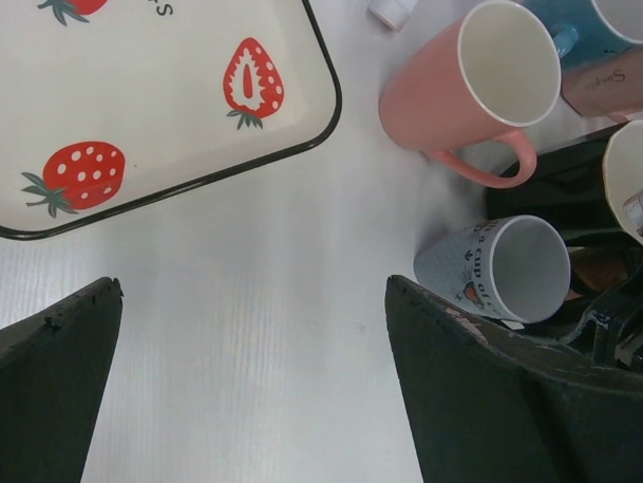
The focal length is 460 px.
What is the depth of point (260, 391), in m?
0.314
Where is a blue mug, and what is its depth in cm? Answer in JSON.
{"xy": [603, 13], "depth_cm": 33.6}
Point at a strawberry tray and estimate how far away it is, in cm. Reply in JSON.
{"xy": [109, 89], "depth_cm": 29.9}
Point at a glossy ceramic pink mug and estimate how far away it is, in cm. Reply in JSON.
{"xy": [445, 110], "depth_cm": 29.2}
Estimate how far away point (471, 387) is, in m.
0.089
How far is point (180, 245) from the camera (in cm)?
30.6
